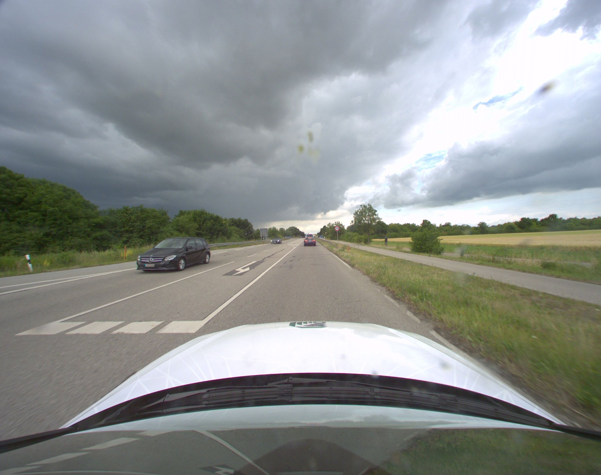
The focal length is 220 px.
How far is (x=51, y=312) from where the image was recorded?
472cm

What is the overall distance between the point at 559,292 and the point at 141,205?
3520 cm

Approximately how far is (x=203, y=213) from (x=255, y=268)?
35972 mm

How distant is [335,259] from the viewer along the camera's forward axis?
1447cm

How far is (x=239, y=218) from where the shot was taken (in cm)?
7243

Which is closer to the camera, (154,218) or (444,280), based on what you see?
(444,280)

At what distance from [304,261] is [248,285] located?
6.89m

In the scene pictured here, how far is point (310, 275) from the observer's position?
8596 mm

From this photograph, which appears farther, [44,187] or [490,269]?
[44,187]

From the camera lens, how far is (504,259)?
11.6m

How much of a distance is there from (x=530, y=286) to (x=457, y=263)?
5.75 meters

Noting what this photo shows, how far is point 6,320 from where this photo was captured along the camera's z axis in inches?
169

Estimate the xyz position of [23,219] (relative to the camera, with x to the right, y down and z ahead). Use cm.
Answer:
(-2416, -138, 1936)

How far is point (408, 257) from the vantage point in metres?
14.9

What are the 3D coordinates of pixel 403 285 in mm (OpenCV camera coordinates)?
(2489, 1241, 5692)

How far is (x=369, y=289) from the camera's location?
20.9ft

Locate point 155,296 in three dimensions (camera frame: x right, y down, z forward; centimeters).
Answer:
(-385, 154, 581)

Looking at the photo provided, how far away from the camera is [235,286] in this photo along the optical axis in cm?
695

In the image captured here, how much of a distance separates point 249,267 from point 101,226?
2649 cm

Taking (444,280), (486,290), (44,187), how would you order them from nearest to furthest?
(486,290) → (444,280) → (44,187)

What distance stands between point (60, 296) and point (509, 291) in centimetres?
1153

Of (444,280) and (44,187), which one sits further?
(44,187)

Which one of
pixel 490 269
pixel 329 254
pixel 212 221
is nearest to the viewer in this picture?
pixel 490 269
